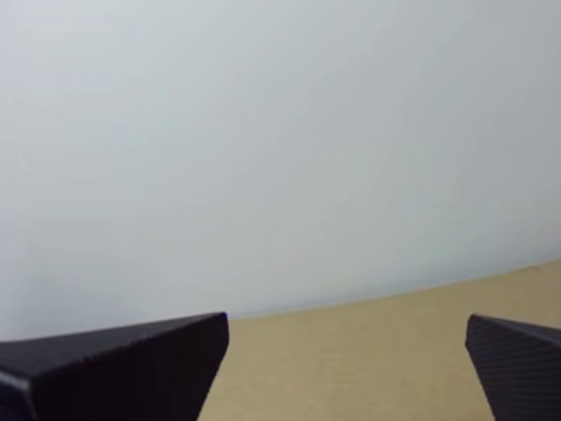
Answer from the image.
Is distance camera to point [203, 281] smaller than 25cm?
no
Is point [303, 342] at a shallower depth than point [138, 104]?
yes
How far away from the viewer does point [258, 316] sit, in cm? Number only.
58.7
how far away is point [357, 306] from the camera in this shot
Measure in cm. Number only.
54.2
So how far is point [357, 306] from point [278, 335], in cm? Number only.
11.9
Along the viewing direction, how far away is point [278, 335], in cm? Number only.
50.1
